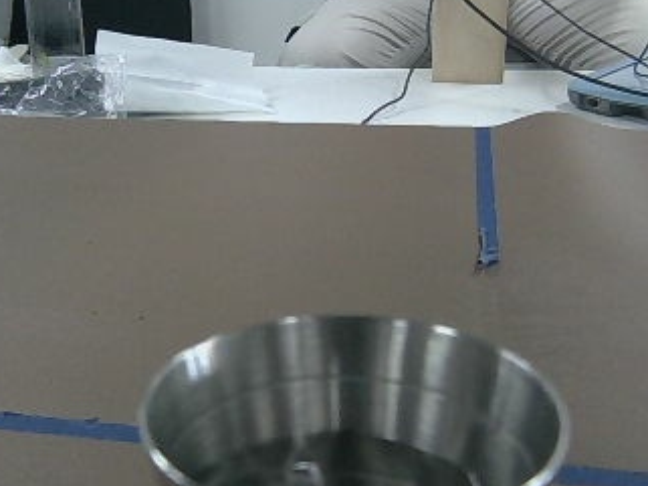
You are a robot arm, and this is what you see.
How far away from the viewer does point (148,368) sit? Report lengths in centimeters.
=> ~35.7 centimeters
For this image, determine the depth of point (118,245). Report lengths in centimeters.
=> ~47.0 centimeters
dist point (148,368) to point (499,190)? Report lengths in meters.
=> ~0.260 meters
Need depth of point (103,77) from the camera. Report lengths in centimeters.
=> ~100.1 centimeters
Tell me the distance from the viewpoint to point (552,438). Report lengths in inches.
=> ~9.2 inches
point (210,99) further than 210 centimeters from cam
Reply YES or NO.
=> NO
